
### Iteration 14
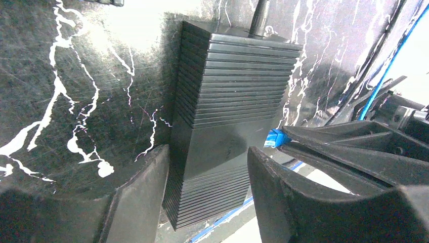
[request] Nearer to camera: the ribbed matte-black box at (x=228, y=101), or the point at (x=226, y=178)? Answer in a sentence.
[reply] In this photo, of the ribbed matte-black box at (x=228, y=101) and the point at (x=226, y=178), the one closer to the camera is the ribbed matte-black box at (x=228, y=101).

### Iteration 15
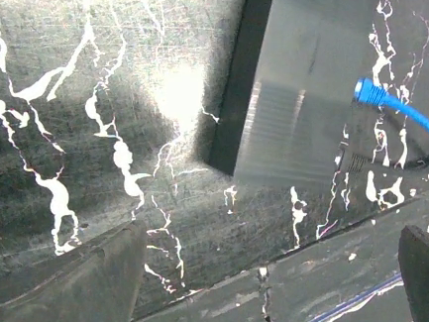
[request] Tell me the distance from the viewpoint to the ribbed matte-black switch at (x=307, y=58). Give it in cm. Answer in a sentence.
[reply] The distance from the camera to the ribbed matte-black switch at (x=307, y=58) is 22.0 cm.
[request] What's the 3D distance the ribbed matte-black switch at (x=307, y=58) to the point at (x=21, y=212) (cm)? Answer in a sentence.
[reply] The distance of the ribbed matte-black switch at (x=307, y=58) from the point at (x=21, y=212) is about 15.4 cm.

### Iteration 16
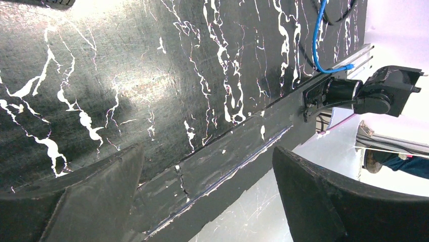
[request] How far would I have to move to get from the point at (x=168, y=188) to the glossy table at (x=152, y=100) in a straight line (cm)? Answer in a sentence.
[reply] The vector from the point at (x=168, y=188) to the glossy table at (x=152, y=100) has a length of 11.2 cm.
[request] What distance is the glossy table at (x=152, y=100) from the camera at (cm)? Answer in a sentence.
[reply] The camera sees the glossy table at (x=152, y=100) at a depth of 22.7 cm.

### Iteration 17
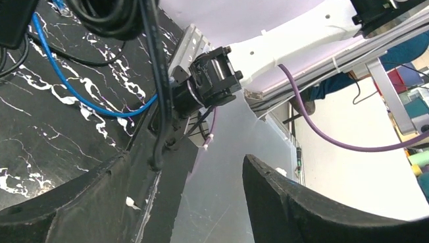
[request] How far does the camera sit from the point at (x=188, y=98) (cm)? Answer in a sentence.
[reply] The camera is separated from the point at (x=188, y=98) by 50.7 cm.

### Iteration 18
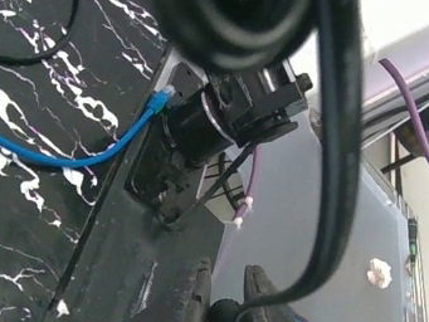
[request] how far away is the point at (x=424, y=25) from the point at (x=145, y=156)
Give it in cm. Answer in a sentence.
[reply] The distance separating the point at (x=145, y=156) and the point at (x=424, y=25) is roughly 25.5 cm.
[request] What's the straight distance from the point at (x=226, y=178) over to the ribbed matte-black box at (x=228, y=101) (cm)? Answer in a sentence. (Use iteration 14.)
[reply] Going straight from the point at (x=226, y=178) to the ribbed matte-black box at (x=228, y=101) covers 6.4 cm.
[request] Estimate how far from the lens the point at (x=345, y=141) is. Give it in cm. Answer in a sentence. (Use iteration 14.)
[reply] Judging by eye, the point at (x=345, y=141) is 16.7 cm from the camera.
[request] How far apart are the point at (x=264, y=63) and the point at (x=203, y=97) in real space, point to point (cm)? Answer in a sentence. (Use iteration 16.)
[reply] The distance separating the point at (x=264, y=63) and the point at (x=203, y=97) is roughly 12.4 cm.
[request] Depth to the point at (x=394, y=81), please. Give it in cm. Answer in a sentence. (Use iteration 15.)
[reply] The estimated depth of the point at (x=394, y=81) from the camera is 27.7 cm.
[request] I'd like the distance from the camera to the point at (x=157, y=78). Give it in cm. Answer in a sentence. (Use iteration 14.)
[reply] Judging by eye, the point at (x=157, y=78) is 12.0 cm from the camera.
